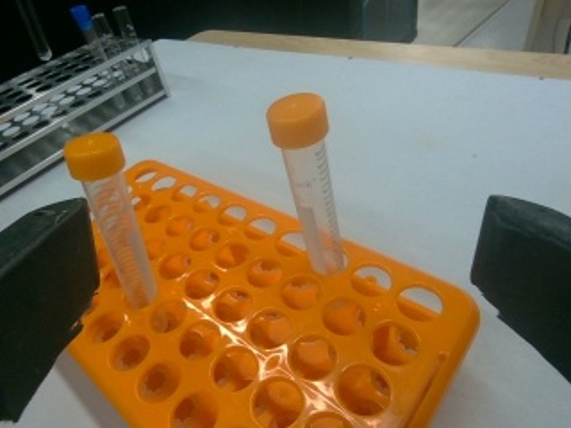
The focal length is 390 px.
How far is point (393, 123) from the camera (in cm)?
34.9
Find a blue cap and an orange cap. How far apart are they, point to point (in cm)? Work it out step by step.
Blue cap: at (82, 22), depth ~ 40.1 cm
Orange cap: at (297, 116), depth ~ 13.0 cm
Gap in the image plane ~ 25.7 cm
Depth gap = 40.1 - 13.0 = 27.1 cm
Total distance = sqrt(gap in the image plane**2 + depth gap**2) = sqrt(25.7**2 + 27.1**2) = 37.3 cm
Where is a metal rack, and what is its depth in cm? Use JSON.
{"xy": [0, 136], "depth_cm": 39.7}
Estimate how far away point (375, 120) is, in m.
0.36
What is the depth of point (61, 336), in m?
0.07
